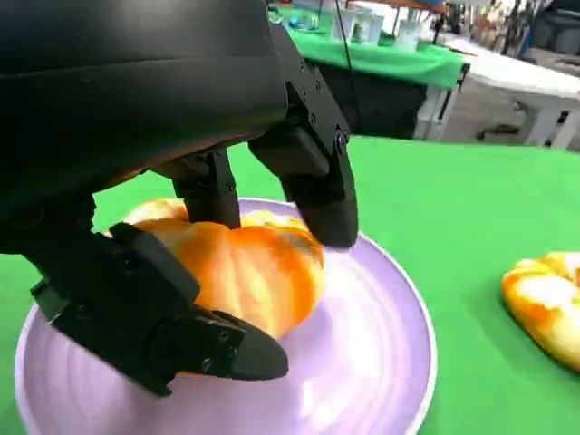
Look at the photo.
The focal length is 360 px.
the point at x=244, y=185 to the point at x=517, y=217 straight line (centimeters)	27.7
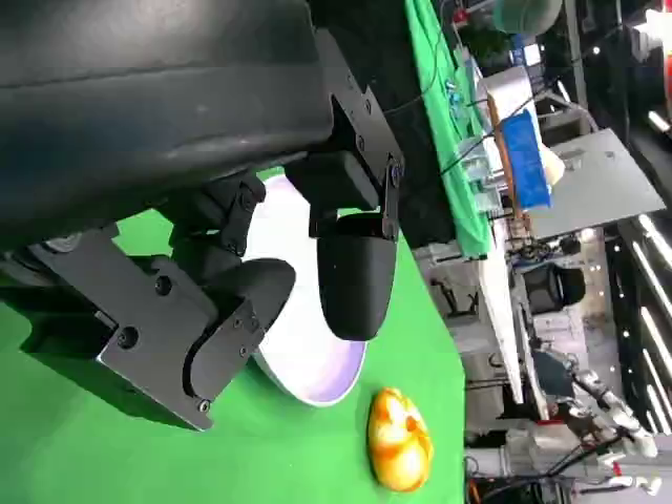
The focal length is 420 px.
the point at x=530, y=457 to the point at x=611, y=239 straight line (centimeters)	263.8
